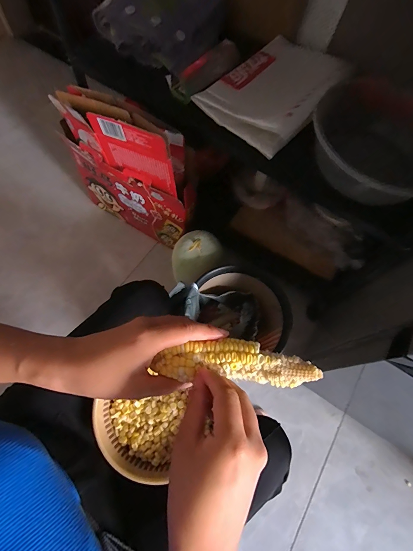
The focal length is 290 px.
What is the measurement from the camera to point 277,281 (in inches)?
39.79

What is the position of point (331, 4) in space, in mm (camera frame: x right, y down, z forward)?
(296, -639, 681)

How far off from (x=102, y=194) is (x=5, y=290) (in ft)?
1.56

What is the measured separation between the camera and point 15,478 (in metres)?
0.21

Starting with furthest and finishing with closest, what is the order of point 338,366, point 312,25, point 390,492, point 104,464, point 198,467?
point 390,492
point 312,25
point 338,366
point 104,464
point 198,467

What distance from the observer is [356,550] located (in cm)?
74.8

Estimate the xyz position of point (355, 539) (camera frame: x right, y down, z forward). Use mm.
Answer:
(390, 687, 758)

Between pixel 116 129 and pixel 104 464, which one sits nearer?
pixel 104 464

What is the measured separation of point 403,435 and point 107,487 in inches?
32.42

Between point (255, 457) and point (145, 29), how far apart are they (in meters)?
0.90

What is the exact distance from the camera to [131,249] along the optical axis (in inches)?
41.13

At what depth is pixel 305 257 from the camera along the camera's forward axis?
37.62 inches

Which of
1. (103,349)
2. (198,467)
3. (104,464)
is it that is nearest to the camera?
(198,467)

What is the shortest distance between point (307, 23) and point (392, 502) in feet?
4.17

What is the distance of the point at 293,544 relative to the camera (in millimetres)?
746

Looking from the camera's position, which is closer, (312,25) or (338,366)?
(338,366)

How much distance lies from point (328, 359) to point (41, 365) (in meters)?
0.60

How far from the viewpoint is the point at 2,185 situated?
4.214ft

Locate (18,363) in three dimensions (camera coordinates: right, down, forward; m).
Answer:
(-0.161, 0.076, 0.248)

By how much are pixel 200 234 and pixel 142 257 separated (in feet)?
1.09

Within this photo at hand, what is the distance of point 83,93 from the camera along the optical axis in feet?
2.17

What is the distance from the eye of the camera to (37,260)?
1.05 m

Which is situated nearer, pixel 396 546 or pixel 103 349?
pixel 103 349
